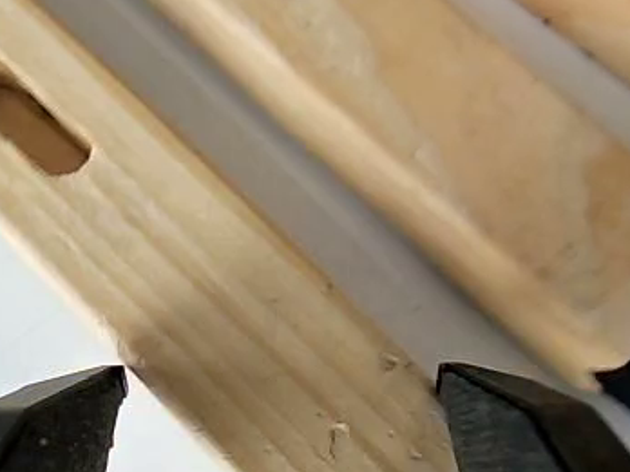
<question>distance from the outermost leg seen at (212, 308) to the spot at pixel (477, 270)? In cm, please. No need to be exact. Leave out the unit.</question>
<answer>5</answer>
<question>Find the distance between the spot at pixel (223, 169) and the spot at pixel (469, 454). In cm, please. No need to be exact. Leave out the unit.</question>
<answer>8</answer>
<question>The outermost leg seen at (212, 308) closer than the spot at pixel (200, 2)? Reply YES or NO.</question>
<answer>YES</answer>
<question>How far away does the spot at pixel (312, 451) sit from the point where this was shot? In cm, please. No need to be exact. Leave out the unit.</question>
<answer>9</answer>
<question>Tell me the distance from the camera to the spot at pixel (223, 169). In cm, please. No need to be exact. Leave out the unit.</question>
<answer>13</answer>
<question>Check if the spot at pixel (51, 66) is closer to camera than the spot at pixel (469, 454). Reply YES or NO.</question>
<answer>NO</answer>
<question>Tell me the distance from the viewpoint to the spot at pixel (477, 270). In cm, please. No need to be exact. Leave out the unit.</question>
<answer>11</answer>
<question>For this image, determine the depth of the spot at pixel (513, 250). In cm, please. No need to be exact. Leave out the unit.</question>
<answer>10</answer>
